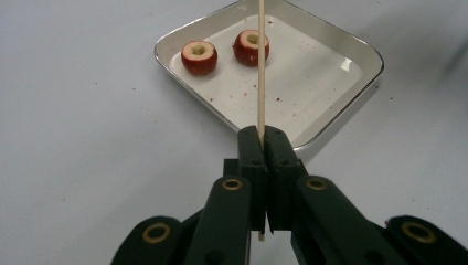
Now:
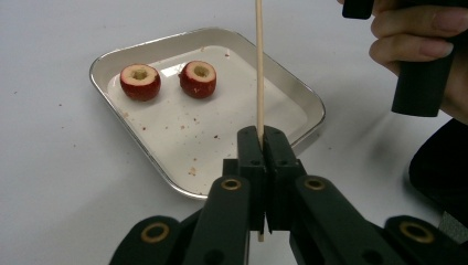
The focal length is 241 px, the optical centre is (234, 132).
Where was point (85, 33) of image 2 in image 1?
[137, 22]
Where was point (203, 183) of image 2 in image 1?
hidden
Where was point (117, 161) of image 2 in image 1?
[195, 130]
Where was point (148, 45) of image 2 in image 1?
[198, 23]
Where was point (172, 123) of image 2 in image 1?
[235, 91]
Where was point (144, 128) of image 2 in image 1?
[211, 99]
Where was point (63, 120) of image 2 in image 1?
[140, 101]
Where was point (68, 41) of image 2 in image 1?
[125, 31]
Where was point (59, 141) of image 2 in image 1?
[142, 119]
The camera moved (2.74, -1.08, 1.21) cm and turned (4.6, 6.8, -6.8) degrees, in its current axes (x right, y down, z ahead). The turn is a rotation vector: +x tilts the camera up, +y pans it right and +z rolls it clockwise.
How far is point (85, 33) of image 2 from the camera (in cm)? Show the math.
In image 1: (137, 22)
Lens distortion: small
Corrected for the turn = (137, 22) rotated by (-4.6, -6.8, 6.8) degrees = (119, 27)
Parallax in x = 119 - 85 = 34 px
Pixels from centre = 119 - 234 = -115 px
Depth = (focal length * move right - pixels from centre * move ahead) / parallax = (241 * 2.74 - (-115) * 1.21) / 34 = (660.34 - (-139.15)) / 34 = 799.49 / 34 = 23.5 cm
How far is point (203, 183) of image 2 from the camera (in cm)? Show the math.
In image 1: hidden, so can't triangulate
Depth by eye ≈ 15.5 cm
